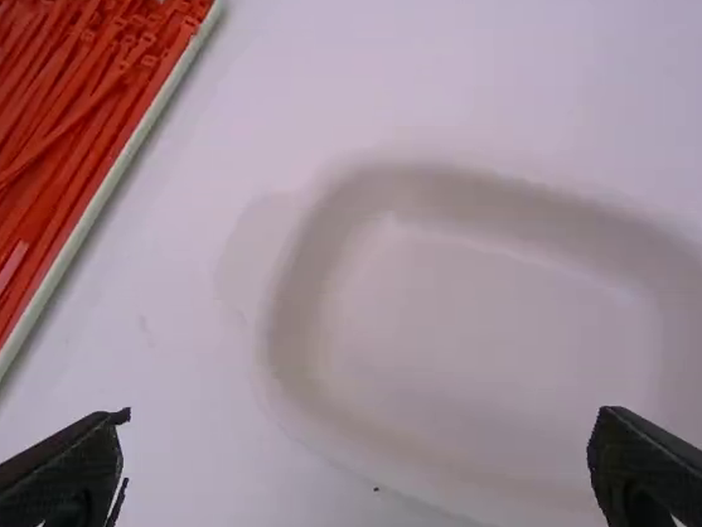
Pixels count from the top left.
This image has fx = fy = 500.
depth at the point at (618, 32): 0.310 m
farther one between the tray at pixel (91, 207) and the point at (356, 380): The tray at pixel (91, 207)
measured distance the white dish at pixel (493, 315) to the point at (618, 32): 0.213 m
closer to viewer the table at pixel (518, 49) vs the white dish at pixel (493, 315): The white dish
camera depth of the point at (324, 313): 0.244 m
